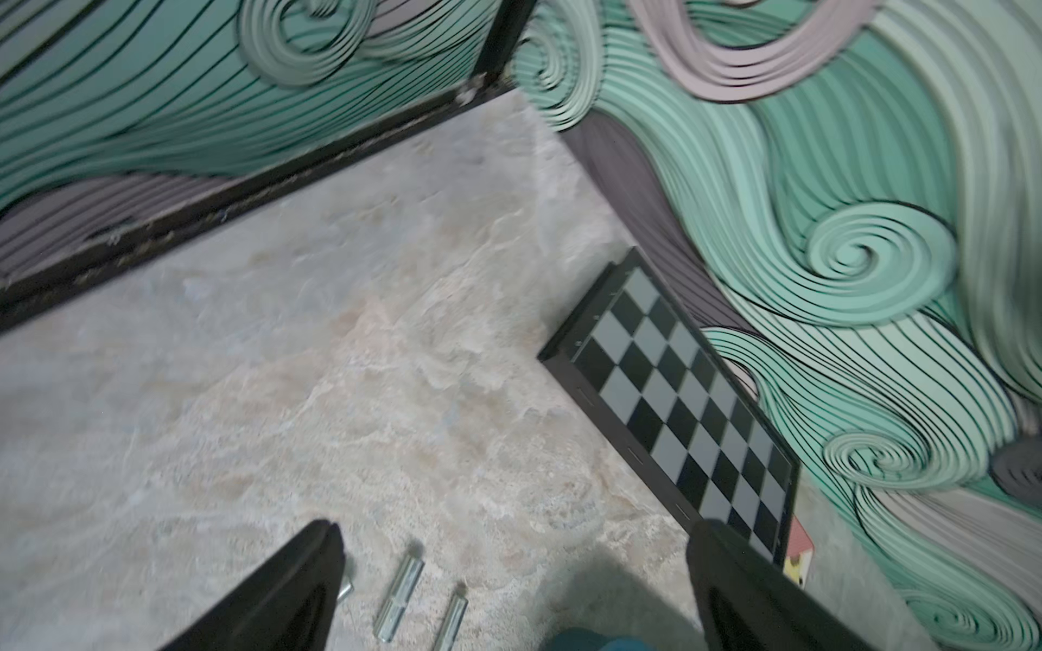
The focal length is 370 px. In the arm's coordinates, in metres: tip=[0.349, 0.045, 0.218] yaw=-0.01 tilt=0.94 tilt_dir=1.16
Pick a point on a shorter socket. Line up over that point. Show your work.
Shorter socket: at (392, 608)
Spot straight below the gripper: (378, 500)
Offset right in the image ≈ 0.018 m
Offset up in the image ≈ -0.066 m
Image right, in the arm's axes = (cos(yaw), sin(yaw)) = (cos(-0.01), sin(-0.01)) = (1.000, -0.010)
Image up, in the arm's axes = (-sin(yaw), cos(yaw)) = (0.010, 1.000)
Move = offset right × image right + offset up × image up = 0.018 × (1.000, -0.010) + (-0.066) × (0.010, 1.000) = (0.017, -0.066) m
Goal = tip + move = (0.349, 0.045) + (0.017, -0.066) = (0.366, -0.021) m
Distance to move = √(0.017² + (-0.066)²) = 0.068 m
Lined up to begin with (within 0.02 m)? 0.068 ≥ 0.02, so no
